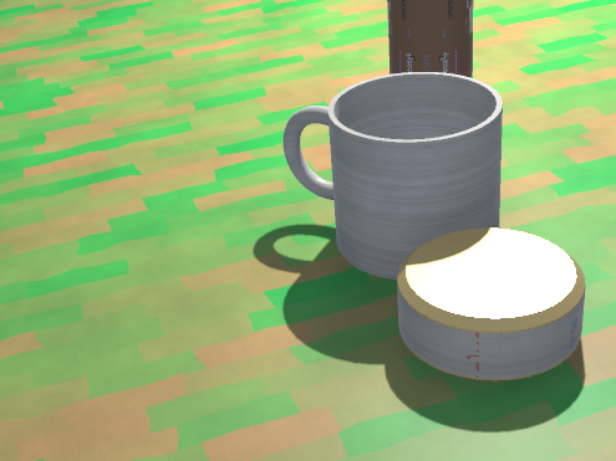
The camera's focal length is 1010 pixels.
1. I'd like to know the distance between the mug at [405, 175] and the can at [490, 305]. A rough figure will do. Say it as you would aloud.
eighty-six millimetres
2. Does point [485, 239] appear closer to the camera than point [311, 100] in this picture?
yes
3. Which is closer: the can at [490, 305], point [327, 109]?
the can at [490, 305]
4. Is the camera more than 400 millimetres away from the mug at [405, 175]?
yes
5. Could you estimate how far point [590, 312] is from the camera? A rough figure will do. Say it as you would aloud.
five hundred two millimetres
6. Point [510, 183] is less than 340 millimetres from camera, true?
no
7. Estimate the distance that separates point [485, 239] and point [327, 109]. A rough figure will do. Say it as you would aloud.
one hundred nineteen millimetres
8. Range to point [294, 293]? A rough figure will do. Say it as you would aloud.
five hundred thirty-four millimetres
